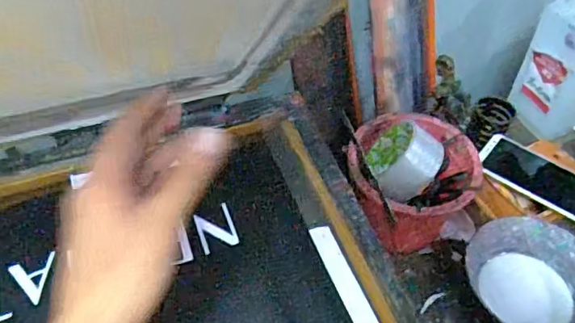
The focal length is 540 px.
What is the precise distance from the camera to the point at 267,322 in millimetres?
470

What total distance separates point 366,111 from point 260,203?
0.957 ft

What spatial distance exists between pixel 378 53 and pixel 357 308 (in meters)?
0.38

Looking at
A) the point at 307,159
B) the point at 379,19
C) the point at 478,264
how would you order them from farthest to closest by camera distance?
the point at 379,19, the point at 478,264, the point at 307,159

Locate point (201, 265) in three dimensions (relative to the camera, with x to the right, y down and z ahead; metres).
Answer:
(-0.078, 0.094, 0.491)

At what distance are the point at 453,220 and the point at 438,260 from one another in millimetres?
70

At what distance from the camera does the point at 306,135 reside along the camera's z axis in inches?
24.15

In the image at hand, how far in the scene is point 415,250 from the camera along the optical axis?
0.68m

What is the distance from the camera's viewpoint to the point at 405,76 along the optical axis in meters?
0.73

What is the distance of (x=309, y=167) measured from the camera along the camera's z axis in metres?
0.59

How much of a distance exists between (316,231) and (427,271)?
21.0cm

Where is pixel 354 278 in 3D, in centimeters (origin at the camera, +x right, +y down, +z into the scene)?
(6.1, 10.8, 49.9)

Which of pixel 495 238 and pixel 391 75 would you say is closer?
pixel 495 238

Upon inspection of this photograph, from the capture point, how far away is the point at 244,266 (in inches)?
19.67

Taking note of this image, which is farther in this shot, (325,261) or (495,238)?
(495,238)

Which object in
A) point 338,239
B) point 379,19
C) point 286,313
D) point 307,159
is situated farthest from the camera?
point 379,19

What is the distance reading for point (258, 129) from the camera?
61.3cm

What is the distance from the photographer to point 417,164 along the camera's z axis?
60.4 centimetres

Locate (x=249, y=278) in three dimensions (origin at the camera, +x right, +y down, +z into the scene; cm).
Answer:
(-3.5, 10.7, 49.3)

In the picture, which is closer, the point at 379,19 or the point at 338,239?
the point at 338,239

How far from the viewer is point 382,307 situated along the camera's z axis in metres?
0.48

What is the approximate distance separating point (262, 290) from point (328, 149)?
0.599 feet

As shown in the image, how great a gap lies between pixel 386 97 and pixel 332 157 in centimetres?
20.5
